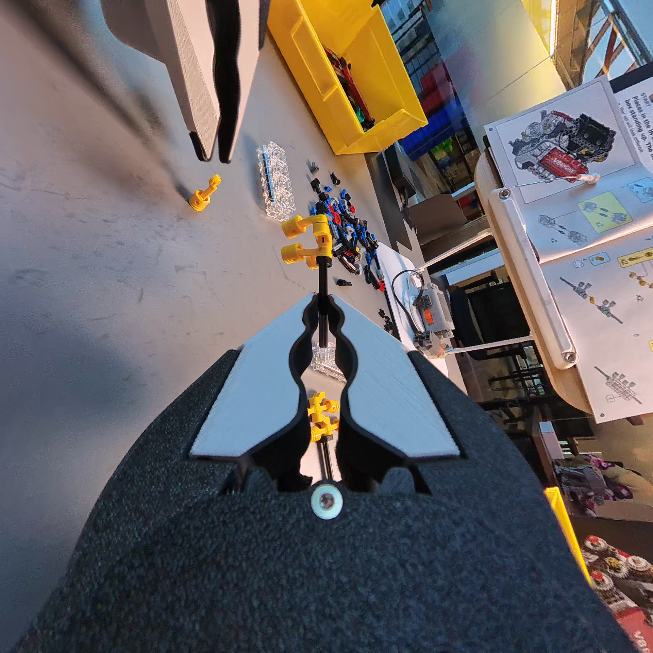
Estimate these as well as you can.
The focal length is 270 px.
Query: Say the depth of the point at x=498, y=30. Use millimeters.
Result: 3450 millimeters
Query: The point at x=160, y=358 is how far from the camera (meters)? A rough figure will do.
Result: 0.14 meters
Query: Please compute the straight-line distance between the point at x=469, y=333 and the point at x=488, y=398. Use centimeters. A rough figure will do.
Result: 241 centimeters
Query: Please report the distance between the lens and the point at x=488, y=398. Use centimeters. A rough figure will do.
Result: 376 centimeters
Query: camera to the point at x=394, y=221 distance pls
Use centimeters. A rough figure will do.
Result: 52 centimeters
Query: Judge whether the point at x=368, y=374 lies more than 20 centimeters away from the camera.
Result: no
